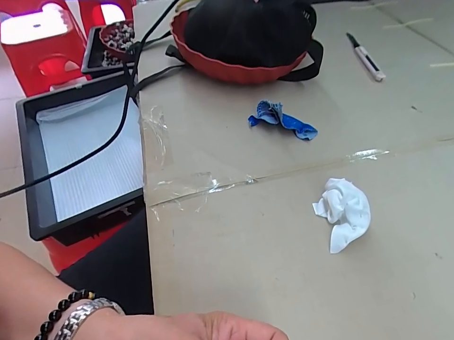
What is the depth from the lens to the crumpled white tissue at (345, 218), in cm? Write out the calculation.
Edge pixels: (330, 178), (354, 240)
Real size across the line of sight ≈ 6.7 cm
Size in pixels = √((354 − 330)² + (240 − 178)²) = 66 px
Focal length ≈ 280 px
Depth = focal length × real size / size in pixels = 280 × 6.7 / 66 = 28.4 cm
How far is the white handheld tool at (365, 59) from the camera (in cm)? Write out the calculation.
Edge pixels: (346, 32), (382, 80)
Real size across the line of sight ≈ 11.1 cm
Size in pixels = √((382 − 346)² + (80 − 32)²) = 60 px
Depth = focal length × real size / size in pixels = 280 × 11.1 / 60 = 51.8 cm
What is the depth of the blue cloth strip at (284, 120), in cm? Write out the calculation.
Edge pixels: (250, 115), (317, 132)
Real size across the line of sight ≈ 9.5 cm
Size in pixels = √((317 − 250)² + (132 − 115)²) = 69 px
Depth = focal length × real size / size in pixels = 280 × 9.5 / 69 = 38.6 cm
